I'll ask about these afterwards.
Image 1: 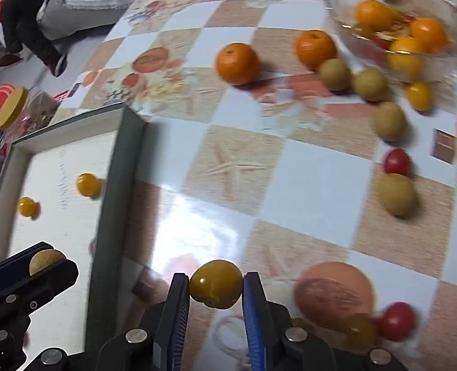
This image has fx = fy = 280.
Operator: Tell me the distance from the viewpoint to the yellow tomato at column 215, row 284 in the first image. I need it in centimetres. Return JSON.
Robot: {"answer_cm": 10.7}
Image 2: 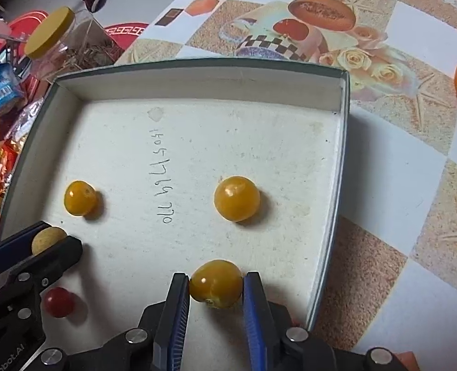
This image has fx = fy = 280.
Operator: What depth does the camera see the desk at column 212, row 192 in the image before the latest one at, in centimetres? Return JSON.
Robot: {"answer_cm": 20.6}
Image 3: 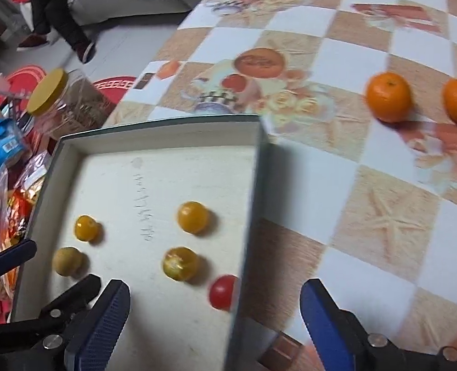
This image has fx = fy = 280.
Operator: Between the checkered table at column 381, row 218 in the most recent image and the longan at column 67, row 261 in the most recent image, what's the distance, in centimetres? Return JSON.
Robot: {"answer_cm": 24.1}
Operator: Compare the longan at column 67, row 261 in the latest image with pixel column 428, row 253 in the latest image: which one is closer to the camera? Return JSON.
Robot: {"answer": "pixel column 428, row 253 in the latest image"}
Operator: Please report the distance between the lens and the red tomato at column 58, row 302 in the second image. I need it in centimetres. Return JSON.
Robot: {"answer_cm": 13.7}
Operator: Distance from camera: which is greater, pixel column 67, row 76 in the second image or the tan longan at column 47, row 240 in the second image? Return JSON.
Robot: {"answer": "pixel column 67, row 76 in the second image"}
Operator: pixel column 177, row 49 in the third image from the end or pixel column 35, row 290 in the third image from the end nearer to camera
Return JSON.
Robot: {"answer": "pixel column 35, row 290 in the third image from the end"}
